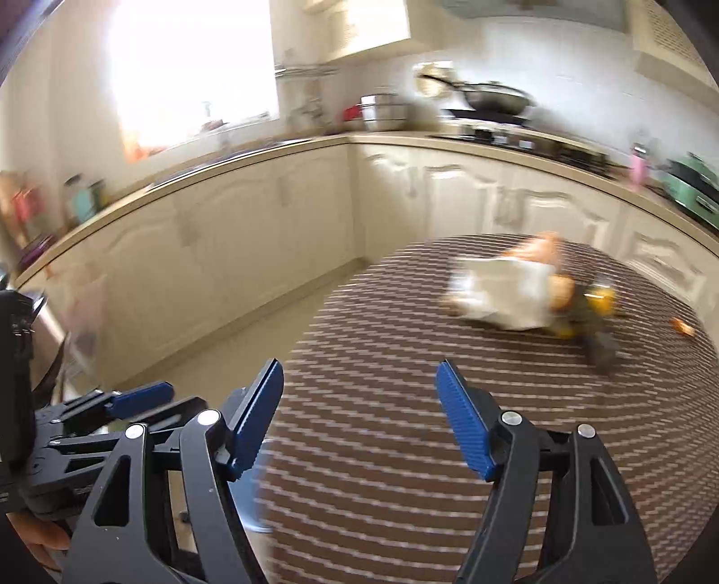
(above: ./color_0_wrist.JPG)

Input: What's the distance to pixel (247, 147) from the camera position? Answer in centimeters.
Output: 141.6 centimetres.
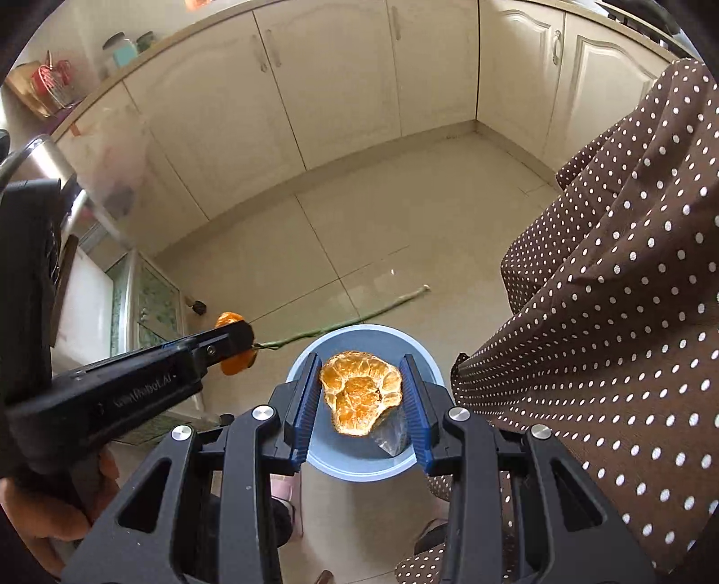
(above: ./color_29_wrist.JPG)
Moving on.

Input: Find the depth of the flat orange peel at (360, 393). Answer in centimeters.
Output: 10.8 centimetres.
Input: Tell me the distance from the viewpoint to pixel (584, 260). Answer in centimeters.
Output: 10.8 centimetres.
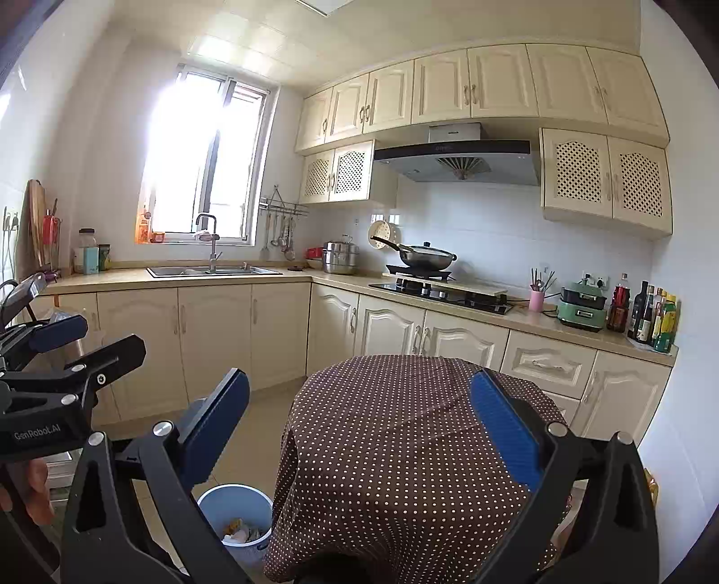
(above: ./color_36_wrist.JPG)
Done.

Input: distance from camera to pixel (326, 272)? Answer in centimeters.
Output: 207.9 centimetres.
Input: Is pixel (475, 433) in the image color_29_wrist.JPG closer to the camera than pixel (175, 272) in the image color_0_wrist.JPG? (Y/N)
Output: Y.
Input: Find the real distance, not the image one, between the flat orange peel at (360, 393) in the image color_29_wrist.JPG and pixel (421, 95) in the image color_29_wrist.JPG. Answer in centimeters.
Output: 115.8 centimetres.
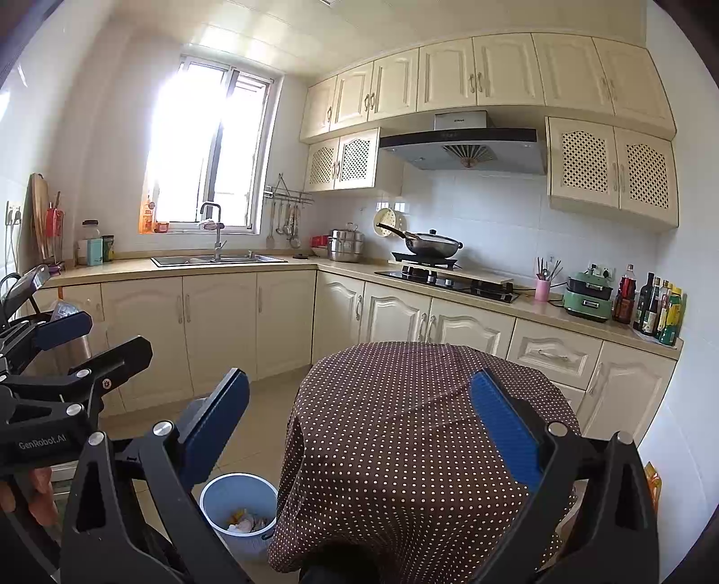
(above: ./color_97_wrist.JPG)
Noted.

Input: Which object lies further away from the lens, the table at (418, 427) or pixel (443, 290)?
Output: Pixel (443, 290).
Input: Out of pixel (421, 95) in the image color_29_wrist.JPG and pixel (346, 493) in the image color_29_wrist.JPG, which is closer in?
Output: Pixel (346, 493) in the image color_29_wrist.JPG.
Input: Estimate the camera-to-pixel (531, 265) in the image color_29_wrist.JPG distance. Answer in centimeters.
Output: 25.7 centimetres.
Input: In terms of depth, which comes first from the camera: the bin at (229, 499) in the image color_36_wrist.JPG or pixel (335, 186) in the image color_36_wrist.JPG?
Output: The bin at (229, 499) in the image color_36_wrist.JPG.
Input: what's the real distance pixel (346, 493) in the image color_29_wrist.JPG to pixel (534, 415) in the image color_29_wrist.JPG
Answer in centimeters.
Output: 52.7 centimetres.
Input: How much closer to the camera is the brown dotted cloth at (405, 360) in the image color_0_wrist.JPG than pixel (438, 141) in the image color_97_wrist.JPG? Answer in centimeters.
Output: 99.6 centimetres.
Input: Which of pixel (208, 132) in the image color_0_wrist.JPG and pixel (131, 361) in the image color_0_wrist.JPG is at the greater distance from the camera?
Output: Pixel (208, 132) in the image color_0_wrist.JPG.
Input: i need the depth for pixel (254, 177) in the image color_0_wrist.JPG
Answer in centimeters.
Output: 102.2 centimetres.
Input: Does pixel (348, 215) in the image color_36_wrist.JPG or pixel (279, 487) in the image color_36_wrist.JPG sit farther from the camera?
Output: Pixel (348, 215) in the image color_36_wrist.JPG.
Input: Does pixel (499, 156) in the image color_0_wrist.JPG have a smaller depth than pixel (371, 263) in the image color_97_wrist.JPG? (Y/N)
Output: Y.
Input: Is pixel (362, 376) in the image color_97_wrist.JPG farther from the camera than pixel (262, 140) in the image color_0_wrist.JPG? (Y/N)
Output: N.
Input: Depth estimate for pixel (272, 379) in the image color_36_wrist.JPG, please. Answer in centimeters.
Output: 164.5 centimetres.
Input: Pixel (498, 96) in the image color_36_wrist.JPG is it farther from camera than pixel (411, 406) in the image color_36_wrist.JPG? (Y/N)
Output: Y.
